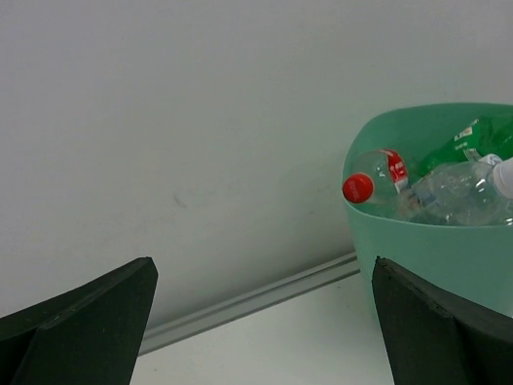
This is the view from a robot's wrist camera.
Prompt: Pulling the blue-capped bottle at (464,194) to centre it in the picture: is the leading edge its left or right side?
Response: left

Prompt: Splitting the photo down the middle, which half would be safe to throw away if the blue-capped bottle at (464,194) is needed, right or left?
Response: left

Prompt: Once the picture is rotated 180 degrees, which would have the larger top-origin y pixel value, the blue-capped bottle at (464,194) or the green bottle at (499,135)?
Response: the green bottle

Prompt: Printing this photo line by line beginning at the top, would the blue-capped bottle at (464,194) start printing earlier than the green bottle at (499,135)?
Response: no

